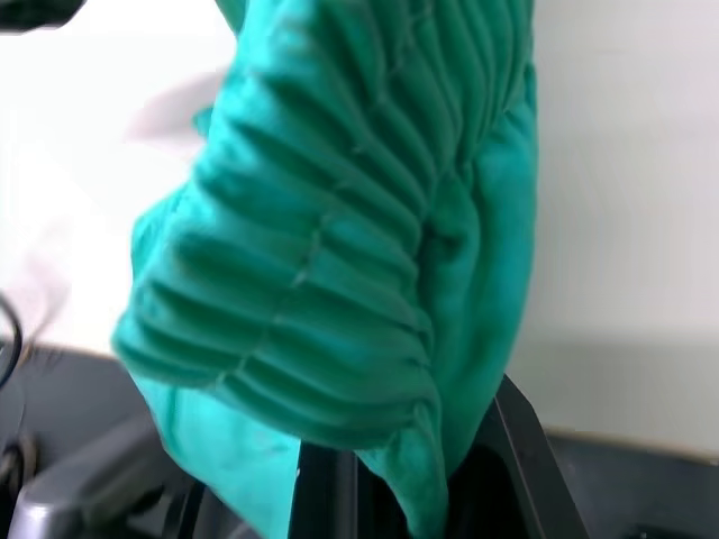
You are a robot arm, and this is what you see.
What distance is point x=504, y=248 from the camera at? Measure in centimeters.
Roughly 6.7 centimeters.
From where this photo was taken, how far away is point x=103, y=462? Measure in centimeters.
Roughly 41.2 centimeters.
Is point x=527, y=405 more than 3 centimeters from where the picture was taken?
Yep.
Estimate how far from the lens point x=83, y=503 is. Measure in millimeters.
Roughly 370 millimeters.
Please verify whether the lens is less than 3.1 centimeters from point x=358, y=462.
Nope.
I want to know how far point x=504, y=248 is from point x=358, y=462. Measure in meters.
Roughly 0.038 meters.
